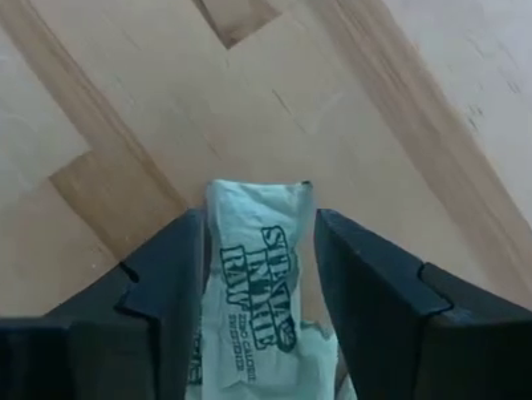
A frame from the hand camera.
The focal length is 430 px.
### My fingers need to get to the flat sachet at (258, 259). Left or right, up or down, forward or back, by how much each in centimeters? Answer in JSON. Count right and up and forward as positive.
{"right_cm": -0.3, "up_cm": -0.4, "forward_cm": -0.6}

